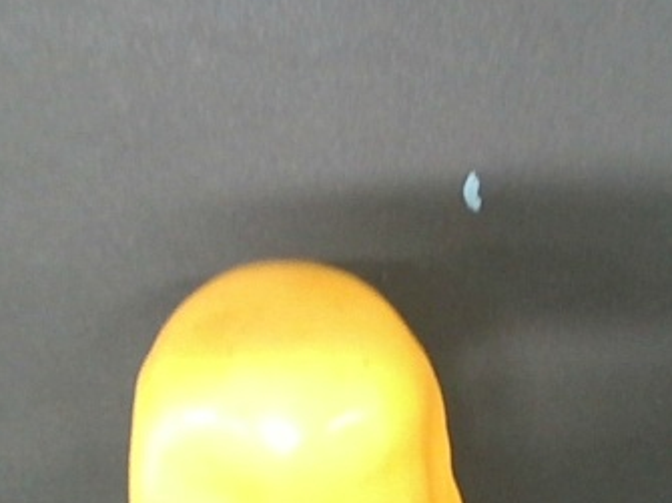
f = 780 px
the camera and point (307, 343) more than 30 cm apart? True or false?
false
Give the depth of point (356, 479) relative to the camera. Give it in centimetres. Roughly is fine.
12 cm
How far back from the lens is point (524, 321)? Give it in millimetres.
160 mm
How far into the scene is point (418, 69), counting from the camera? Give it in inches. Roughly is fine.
6 in
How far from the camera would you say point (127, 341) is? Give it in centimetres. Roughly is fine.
17 cm
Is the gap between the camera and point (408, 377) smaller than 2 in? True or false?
false
